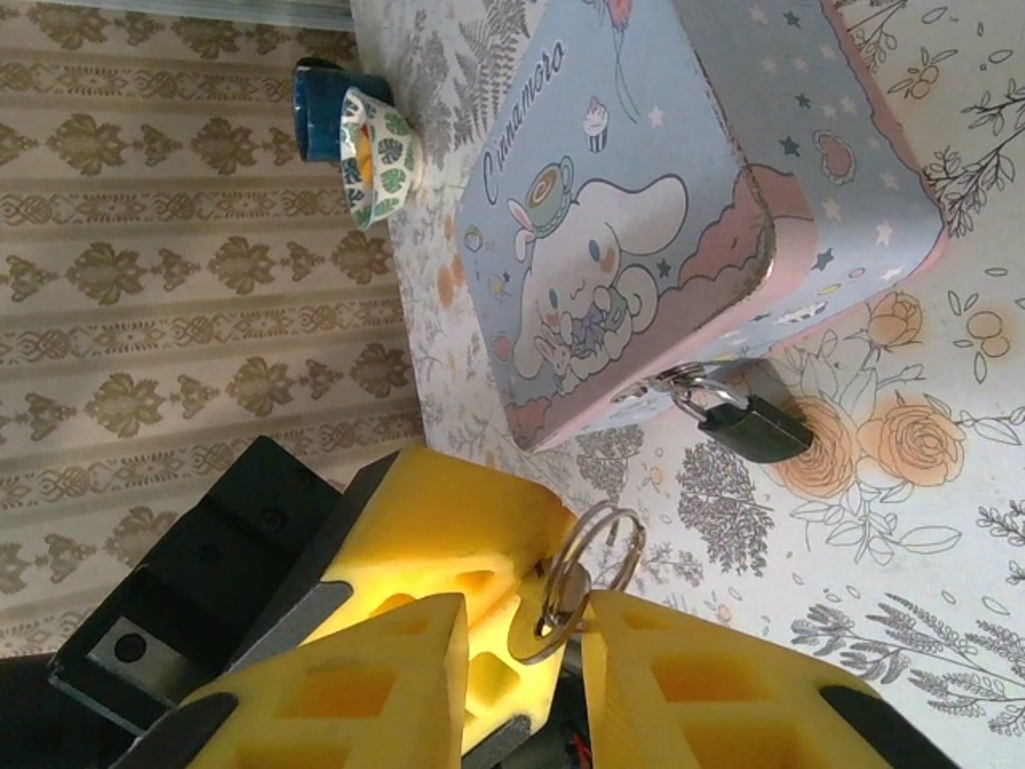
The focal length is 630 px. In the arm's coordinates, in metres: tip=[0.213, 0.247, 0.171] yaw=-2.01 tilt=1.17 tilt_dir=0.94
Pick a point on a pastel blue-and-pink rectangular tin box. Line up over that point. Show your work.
Pastel blue-and-pink rectangular tin box: pixel (705, 178)
Spot straight below the gripper: right of the image
Offset right in the image ≈ -0.061 m
Offset up in the image ≈ 0.068 m
Image right, in the arm's axes = (cos(yaw), sin(yaw)) = (cos(-2.01), sin(-2.01)) = (-0.425, -0.905)
Image up, in the arm's axes = (-sin(yaw), cos(yaw)) = (0.905, -0.425)
Move = offset right * image right + offset up * image up = -0.061 * (-0.425, -0.905) + 0.068 * (0.905, -0.425) = (0.087, 0.026) m
New position = tip + move = (0.213, 0.247) + (0.087, 0.026) = (0.300, 0.273) m
Length of the move = sqrt(0.087^2 + 0.026^2) = 0.091 m
Lined up to begin with (within 0.02 m)? 0.091 >= 0.02, so no
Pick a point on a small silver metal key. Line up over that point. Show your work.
Small silver metal key: pixel (548, 616)
Spot straight below the gripper: right of the image
Offset right in the image ≈ -0.007 m
Offset up in the image ≈ -0.006 m
Image right, in the arm's axes = (cos(yaw), sin(yaw)) = (cos(-2.01), sin(-2.01)) = (-0.425, -0.905)
Image up, in the arm's axes = (-sin(yaw), cos(yaw)) = (0.905, -0.425)
Move = offset right * image right + offset up * image up = -0.007 * (-0.425, -0.905) + (-0.006) * (0.905, -0.425) = (-0.002, 0.009) m
New position = tip + move = (0.213, 0.247) + (-0.002, 0.009) = (0.211, 0.256) m
Length of the move = sqrt((-0.002)^2 + 0.009^2) = 0.009 m
Lined up to begin with (within 0.02 m)? 0.009 < 0.02, so yes
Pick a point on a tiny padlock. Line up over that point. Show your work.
Tiny padlock: pixel (751, 426)
Spot straight below the gripper: right of the image
Offset right in the image ≈ -0.088 m
Offset up in the image ≈ -0.016 m
Image right, in the arm's axes = (cos(yaw), sin(yaw)) = (cos(-2.01), sin(-2.01)) = (-0.425, -0.905)
Image up, in the arm's axes = (-sin(yaw), cos(yaw)) = (0.905, -0.425)
Move = offset right * image right + offset up * image up = -0.088 * (-0.425, -0.905) + (-0.016) * (0.905, -0.425) = (0.023, 0.086) m
New position = tip + move = (0.213, 0.247) + (0.023, 0.086) = (0.236, 0.333) m
Length of the move = sqrt(0.023^2 + 0.086^2) = 0.089 m
Lined up to begin with (within 0.02 m)? 0.089 >= 0.02, so no
